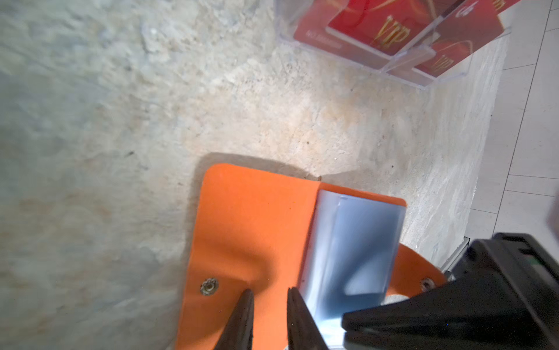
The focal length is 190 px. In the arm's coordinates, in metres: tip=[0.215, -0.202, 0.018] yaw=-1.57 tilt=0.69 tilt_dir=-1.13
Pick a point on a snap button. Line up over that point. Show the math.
Snap button: pixel (209, 286)
Going straight down, the gripper lands at: (255, 287)
Gap right in the image ≈ -0.023 m
Gap up in the image ≈ 0.010 m
Image right, in the arm's axes = (cos(yaw), sin(yaw)) = (cos(-1.57), sin(-1.57)) = (0.001, -1.000)
Image up, in the arm's axes = (-sin(yaw), cos(yaw)) = (1.000, 0.001)
Move = gap right * image right + gap up * image up = -0.023 * (0.001, -1.000) + 0.010 * (1.000, 0.001) = (0.010, 0.023) m
New position = tip + move = (0.215, -0.202) + (0.010, 0.023) = (0.225, -0.179) m
Length of the move = sqrt(0.010^2 + 0.023^2) = 0.025 m
Already lined up (within 0.02 m)? 0.025 >= 0.02, so no
